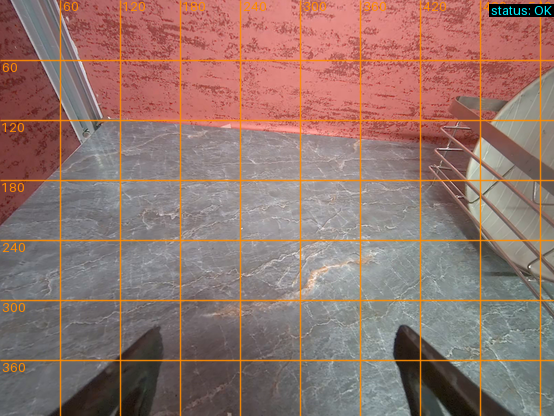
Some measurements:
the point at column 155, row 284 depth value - 20.3 cm
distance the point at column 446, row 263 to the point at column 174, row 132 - 41.2 cm
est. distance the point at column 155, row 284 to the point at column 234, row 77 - 32.0 cm
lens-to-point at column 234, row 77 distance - 38.3 cm
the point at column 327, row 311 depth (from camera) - 20.2 cm
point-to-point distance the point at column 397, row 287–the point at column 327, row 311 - 7.9 cm
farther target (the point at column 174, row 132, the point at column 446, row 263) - the point at column 174, row 132
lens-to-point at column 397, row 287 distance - 22.7 cm
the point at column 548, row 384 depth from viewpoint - 18.2 cm
